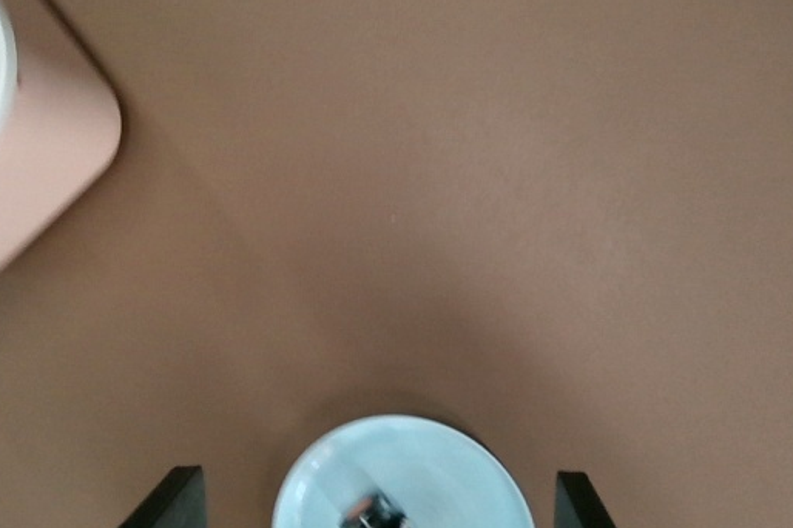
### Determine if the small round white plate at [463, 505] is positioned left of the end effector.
No

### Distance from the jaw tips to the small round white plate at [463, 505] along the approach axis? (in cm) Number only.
23.7

